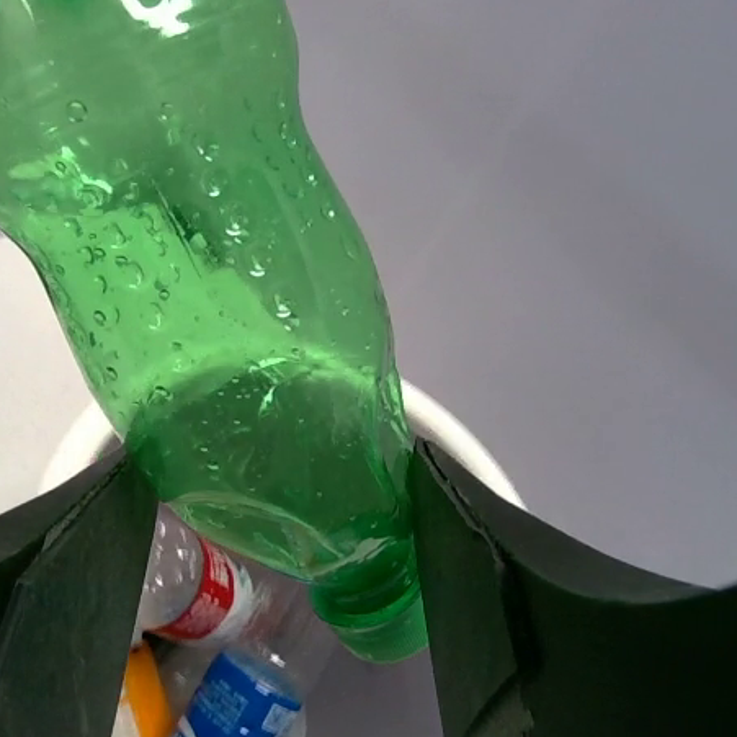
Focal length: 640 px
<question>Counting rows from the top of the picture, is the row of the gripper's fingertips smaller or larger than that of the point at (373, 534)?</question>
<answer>Smaller.</answer>
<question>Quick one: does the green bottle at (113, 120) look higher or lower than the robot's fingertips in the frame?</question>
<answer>Higher.</answer>
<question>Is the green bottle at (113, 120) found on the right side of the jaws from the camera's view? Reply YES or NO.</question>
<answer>NO.</answer>
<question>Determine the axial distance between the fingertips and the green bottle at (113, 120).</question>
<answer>1.1 cm.</answer>
